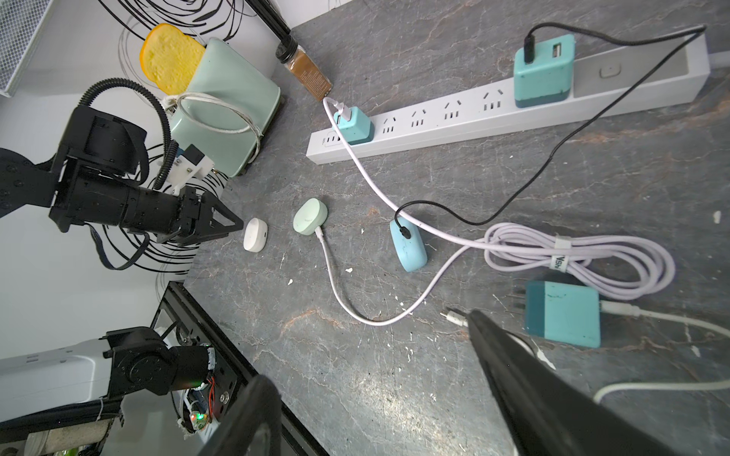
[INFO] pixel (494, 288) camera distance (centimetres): 26.6
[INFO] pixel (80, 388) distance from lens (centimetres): 29.9
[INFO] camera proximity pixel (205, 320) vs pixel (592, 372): pixel (592, 372)
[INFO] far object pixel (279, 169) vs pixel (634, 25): pixel (279, 169)
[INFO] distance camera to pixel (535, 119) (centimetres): 27.1
